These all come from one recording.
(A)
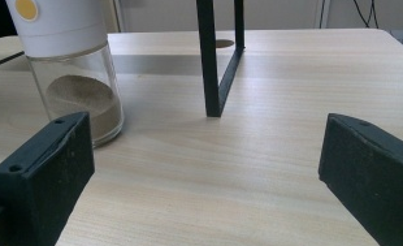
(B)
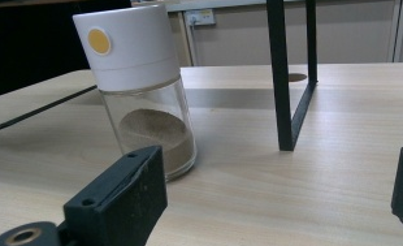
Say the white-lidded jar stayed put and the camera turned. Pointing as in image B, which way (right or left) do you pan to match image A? Right.
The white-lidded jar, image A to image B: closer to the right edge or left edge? Right edge.
